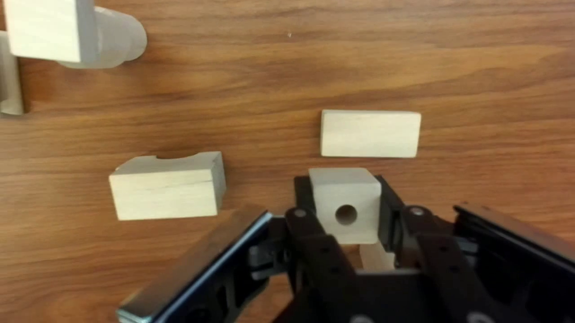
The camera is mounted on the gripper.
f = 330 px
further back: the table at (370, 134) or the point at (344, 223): the table at (370, 134)
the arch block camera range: 18.9 cm
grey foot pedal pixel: not visible
